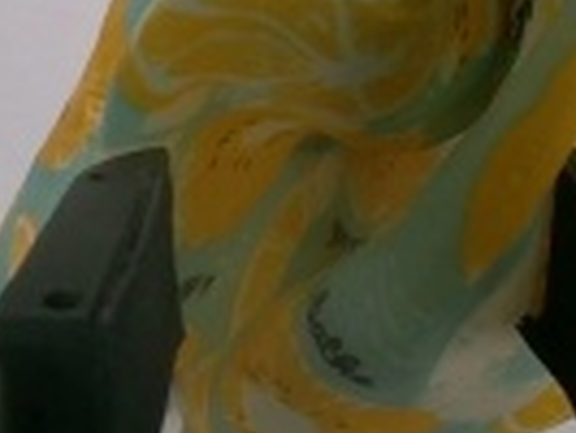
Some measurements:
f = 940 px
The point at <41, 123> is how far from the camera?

Approx. 0.294 m.

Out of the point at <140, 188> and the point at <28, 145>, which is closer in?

The point at <140, 188>.

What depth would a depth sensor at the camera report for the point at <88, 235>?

Approx. 0.085 m.

